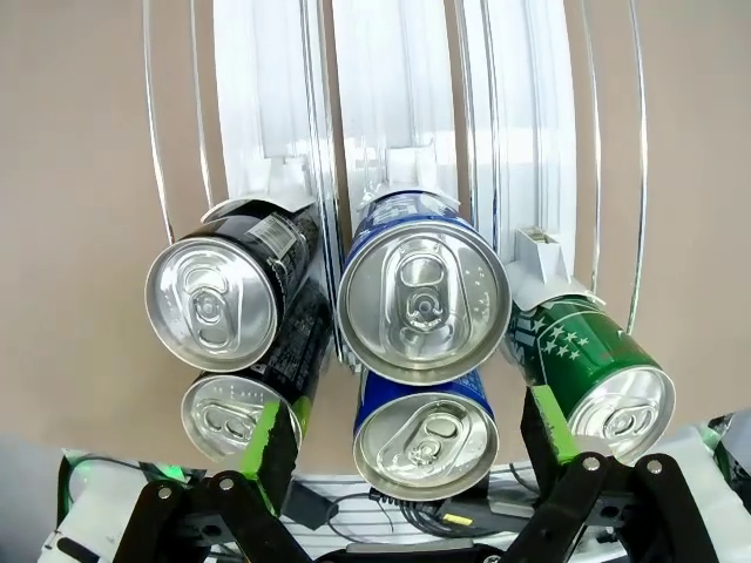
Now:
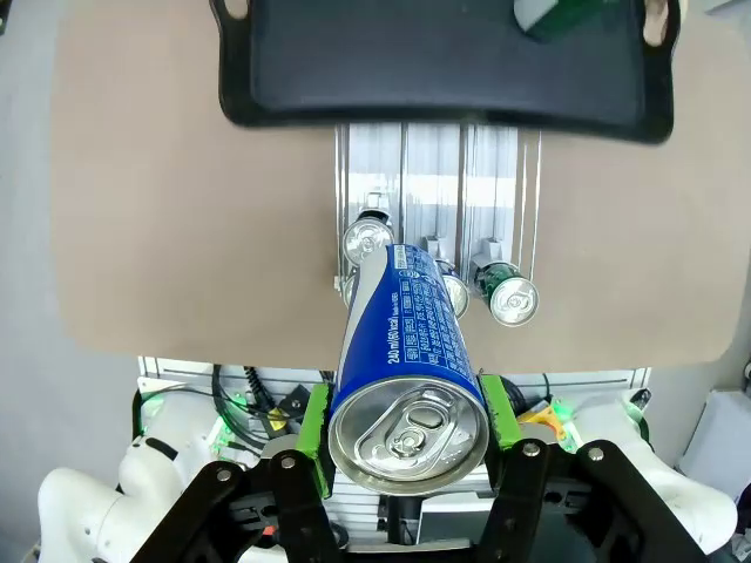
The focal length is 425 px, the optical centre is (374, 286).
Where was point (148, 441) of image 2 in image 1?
[60, 543]
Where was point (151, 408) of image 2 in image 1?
[82, 476]
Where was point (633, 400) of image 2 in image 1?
[712, 425]
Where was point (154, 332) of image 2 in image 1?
[24, 412]
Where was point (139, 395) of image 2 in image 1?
[66, 462]
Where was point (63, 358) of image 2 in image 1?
hidden
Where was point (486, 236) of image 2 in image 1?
[523, 225]
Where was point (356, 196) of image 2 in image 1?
[240, 170]
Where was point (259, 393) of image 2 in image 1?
hidden
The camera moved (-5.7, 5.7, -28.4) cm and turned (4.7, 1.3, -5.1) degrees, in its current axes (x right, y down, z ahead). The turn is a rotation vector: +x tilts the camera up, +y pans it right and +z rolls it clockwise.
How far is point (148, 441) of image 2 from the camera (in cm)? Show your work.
In image 1: (60, 543)
Lens distortion: too large to triangulate
Estimated depth: about 60.0 cm
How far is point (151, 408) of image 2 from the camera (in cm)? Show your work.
In image 1: (82, 476)
Lens distortion: too large to triangulate
Estimated depth: about 77.0 cm
